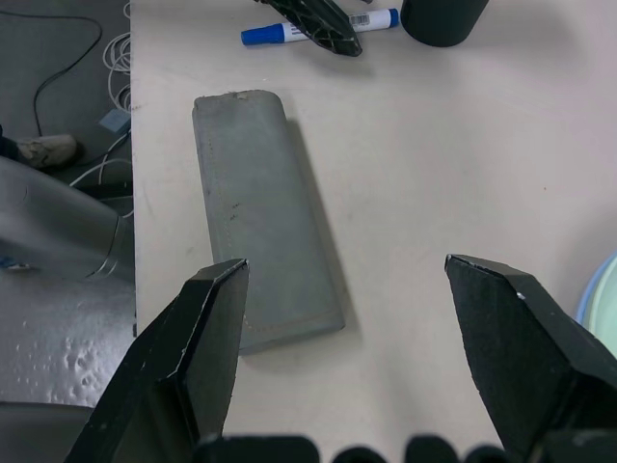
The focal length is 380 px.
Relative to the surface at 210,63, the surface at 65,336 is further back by 20.7 inches.
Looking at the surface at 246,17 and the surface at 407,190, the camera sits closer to the surface at 407,190.
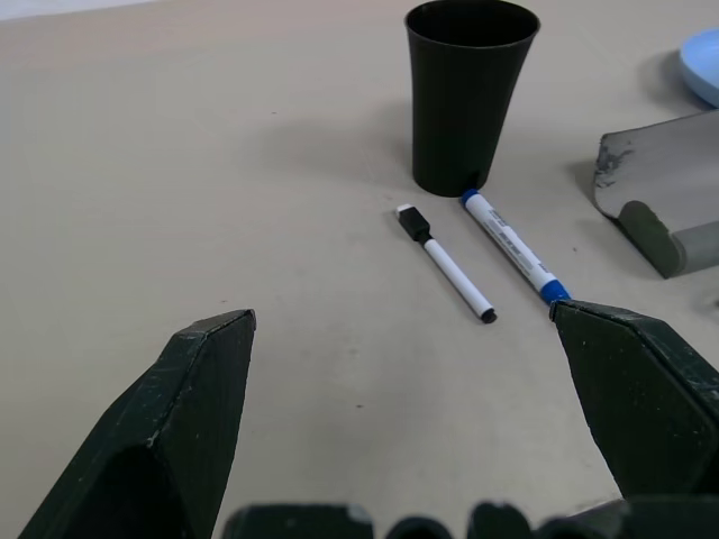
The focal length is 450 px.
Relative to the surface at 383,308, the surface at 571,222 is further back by 1.6 inches.
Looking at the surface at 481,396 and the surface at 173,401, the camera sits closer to the surface at 173,401.
